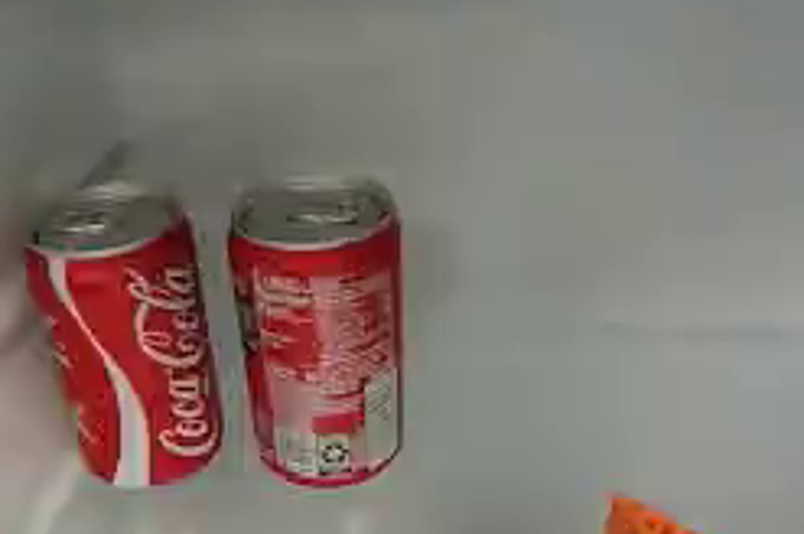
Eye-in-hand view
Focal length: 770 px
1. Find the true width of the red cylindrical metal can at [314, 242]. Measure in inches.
2.1 inches.
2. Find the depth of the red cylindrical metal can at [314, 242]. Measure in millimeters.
242 millimeters.
